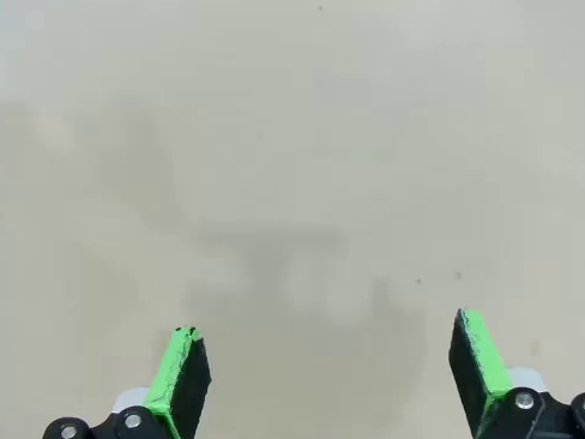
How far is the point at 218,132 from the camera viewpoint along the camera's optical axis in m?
0.26

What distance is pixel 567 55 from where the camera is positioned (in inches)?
11.73

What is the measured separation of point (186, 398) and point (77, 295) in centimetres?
16.9

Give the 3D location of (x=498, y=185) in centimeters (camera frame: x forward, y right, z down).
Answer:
(27.6, 14.2, -2.4)

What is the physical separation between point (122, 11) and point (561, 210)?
0.35 meters

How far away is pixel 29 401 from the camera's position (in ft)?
0.75

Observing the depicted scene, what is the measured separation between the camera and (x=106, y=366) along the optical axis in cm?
23.8

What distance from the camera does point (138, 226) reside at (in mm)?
251

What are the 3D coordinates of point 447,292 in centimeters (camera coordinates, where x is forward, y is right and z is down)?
(26.4, 10.0, 4.6)

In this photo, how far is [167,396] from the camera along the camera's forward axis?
0.326 feet

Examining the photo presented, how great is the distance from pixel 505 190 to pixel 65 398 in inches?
12.75

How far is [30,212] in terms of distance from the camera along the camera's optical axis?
244mm

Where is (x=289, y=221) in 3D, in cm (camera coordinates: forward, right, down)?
(26.0, -0.2, 0.1)

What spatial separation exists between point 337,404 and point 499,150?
20.4 centimetres

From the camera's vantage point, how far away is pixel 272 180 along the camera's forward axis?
26.2cm

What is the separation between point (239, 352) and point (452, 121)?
205mm

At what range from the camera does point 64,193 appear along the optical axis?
0.814 ft

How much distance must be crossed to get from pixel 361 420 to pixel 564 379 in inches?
6.40
